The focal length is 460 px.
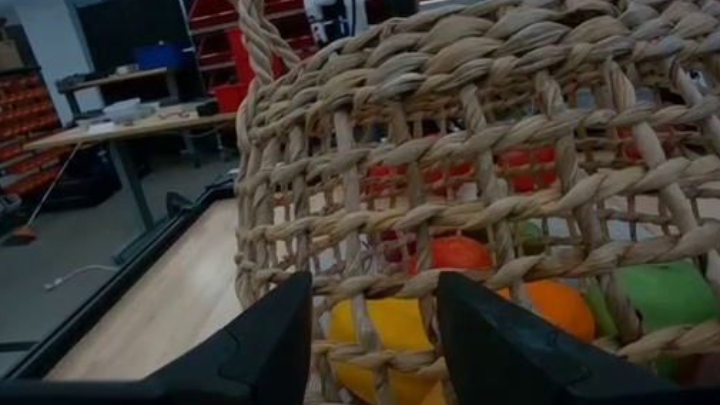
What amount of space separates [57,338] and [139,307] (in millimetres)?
79

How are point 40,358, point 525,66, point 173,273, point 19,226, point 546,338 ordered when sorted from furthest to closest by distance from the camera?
1. point 19,226
2. point 173,273
3. point 40,358
4. point 525,66
5. point 546,338

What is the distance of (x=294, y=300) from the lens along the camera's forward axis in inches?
3.43

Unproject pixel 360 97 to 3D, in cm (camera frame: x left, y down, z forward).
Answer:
(0.0, -3.2, 14.1)

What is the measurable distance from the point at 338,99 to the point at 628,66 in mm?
82

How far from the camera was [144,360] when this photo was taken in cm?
39.2

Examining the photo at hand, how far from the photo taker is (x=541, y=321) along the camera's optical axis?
0.078 metres

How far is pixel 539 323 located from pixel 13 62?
17.999 feet

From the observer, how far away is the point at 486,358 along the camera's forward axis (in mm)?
79

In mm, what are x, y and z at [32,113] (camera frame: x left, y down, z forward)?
(3073, -835, 4187)

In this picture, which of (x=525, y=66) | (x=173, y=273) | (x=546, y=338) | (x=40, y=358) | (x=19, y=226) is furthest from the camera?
(x=19, y=226)

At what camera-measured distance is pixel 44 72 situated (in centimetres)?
451.2

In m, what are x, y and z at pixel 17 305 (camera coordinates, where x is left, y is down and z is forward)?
(1.859, 0.560, 2.392)

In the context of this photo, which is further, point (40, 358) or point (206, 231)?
point (206, 231)

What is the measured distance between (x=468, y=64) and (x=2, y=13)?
5.778 m

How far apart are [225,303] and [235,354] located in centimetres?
42.0

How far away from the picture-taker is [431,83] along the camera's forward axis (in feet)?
0.426

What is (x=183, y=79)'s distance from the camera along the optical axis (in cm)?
404.0

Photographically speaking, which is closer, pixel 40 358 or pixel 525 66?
pixel 525 66

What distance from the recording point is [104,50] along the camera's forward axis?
4488 millimetres

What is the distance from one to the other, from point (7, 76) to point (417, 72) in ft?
17.064

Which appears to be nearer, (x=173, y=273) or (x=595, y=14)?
(x=595, y=14)

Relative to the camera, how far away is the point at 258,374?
0.060m
